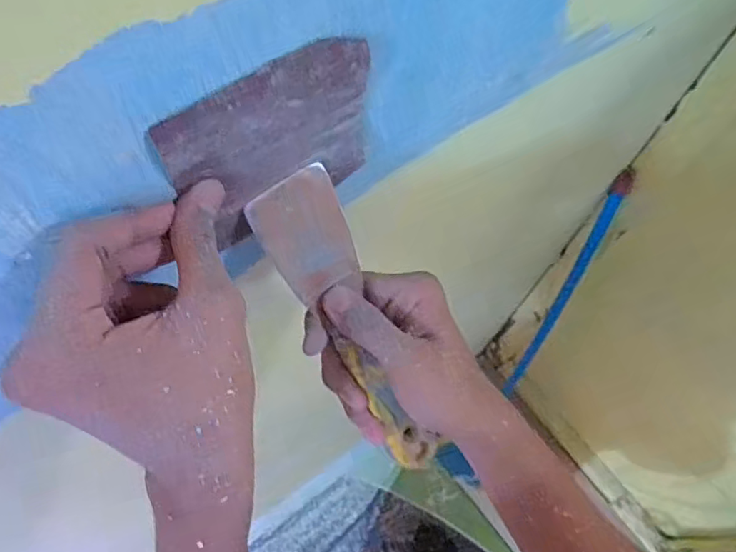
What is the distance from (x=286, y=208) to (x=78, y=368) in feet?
0.436

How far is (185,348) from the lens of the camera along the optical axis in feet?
0.665

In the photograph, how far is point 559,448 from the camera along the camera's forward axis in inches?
58.77

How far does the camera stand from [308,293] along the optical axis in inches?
11.52

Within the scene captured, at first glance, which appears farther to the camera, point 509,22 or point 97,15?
point 97,15

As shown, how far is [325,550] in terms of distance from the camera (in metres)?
1.381

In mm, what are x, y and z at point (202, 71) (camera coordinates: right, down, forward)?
(-58, -72, 190)

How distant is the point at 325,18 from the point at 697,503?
140.2 cm

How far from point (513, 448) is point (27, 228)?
0.268m

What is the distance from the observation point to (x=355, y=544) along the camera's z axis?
4.580 feet

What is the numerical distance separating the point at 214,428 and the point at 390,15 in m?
0.183

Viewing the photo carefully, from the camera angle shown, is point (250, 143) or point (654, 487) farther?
point (654, 487)

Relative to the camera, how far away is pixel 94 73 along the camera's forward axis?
0.540ft

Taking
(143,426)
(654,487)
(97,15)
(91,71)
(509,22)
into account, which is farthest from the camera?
(654,487)

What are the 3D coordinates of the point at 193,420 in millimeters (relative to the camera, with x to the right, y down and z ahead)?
(-67, 55, 203)

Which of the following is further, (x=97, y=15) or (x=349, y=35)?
(x=97, y=15)

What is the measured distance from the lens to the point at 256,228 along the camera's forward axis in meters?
0.274

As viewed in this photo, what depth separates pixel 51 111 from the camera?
0.536 feet

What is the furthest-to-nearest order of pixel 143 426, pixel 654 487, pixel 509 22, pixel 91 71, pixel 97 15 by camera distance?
1. pixel 654 487
2. pixel 97 15
3. pixel 509 22
4. pixel 143 426
5. pixel 91 71

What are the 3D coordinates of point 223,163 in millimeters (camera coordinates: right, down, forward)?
(-63, -49, 235)

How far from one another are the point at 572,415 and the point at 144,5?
1285mm

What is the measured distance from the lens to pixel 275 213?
0.277 m

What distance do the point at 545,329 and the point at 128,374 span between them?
1.015 metres
